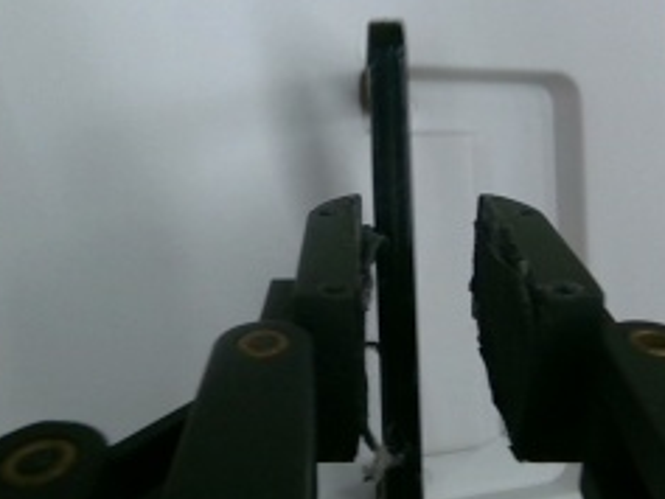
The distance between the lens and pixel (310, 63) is 6 inches.
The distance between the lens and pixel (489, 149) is 6 inches.
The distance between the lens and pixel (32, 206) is 5 inches.
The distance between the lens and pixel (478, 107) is 6 inches.
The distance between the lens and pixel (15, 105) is 5 inches.
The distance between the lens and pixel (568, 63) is 6 inches.
